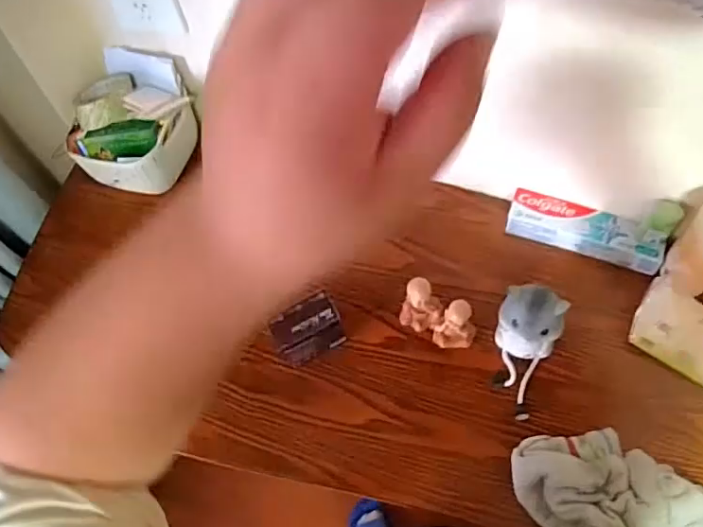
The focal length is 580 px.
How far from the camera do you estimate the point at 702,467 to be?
0.57 m

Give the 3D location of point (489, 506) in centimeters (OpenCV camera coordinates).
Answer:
(14.8, 27.8, 60.8)

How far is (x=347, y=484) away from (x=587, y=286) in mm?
387

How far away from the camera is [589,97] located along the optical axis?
1.755ft

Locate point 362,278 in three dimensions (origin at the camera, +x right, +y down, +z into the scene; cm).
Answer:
(1.5, 1.9, 74.5)

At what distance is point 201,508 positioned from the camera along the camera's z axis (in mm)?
1395

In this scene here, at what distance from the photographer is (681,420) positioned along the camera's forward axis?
23.26 inches

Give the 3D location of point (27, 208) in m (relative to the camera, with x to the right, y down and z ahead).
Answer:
(-0.585, -0.107, 0.904)

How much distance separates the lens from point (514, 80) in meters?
0.57

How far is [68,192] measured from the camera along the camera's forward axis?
88.9 centimetres

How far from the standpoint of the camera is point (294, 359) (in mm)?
697

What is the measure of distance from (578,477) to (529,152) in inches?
15.58

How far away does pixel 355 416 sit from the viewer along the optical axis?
2.170 ft

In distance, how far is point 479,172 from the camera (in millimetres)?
760
